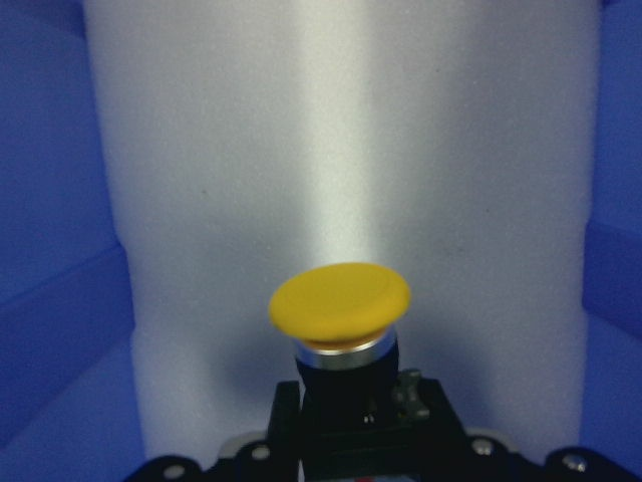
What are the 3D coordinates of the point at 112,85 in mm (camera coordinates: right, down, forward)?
(-72, -54, 159)

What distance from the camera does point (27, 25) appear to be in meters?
0.12

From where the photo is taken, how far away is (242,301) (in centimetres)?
17.7

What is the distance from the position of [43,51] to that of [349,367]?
124mm

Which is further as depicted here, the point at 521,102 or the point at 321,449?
the point at 521,102

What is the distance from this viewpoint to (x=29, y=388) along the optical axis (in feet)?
0.39

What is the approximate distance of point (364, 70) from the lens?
16.0 cm

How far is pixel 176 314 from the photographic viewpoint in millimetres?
178

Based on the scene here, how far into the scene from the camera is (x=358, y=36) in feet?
0.52

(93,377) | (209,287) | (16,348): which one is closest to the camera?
(16,348)

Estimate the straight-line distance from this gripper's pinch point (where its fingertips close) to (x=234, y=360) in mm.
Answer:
53

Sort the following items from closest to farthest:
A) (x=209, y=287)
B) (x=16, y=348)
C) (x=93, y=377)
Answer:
(x=16, y=348)
(x=93, y=377)
(x=209, y=287)

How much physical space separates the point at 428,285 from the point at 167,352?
105 mm

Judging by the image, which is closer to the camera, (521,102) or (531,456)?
(521,102)

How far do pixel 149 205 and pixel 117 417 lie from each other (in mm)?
77

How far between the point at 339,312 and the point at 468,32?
10.5cm

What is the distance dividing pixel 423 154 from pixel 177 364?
12.3 cm

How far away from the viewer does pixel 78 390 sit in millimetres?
143

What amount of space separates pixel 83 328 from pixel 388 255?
0.10 meters

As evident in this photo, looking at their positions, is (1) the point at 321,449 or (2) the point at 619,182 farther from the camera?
(2) the point at 619,182

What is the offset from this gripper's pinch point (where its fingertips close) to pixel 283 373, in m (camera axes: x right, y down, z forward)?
(-0.028, -0.006, 0.023)

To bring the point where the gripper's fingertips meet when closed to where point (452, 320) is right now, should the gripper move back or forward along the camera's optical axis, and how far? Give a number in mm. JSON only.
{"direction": "forward", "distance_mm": 19}

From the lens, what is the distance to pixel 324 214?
17.1 cm

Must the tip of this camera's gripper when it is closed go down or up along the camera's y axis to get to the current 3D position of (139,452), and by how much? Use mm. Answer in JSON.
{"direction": "down", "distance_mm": 25}

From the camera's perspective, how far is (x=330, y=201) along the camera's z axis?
6.67 inches

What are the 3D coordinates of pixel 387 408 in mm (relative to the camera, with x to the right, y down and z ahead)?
(19, 48, 135)

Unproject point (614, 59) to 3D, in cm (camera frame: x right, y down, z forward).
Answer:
(9.5, -6.0, 15.1)
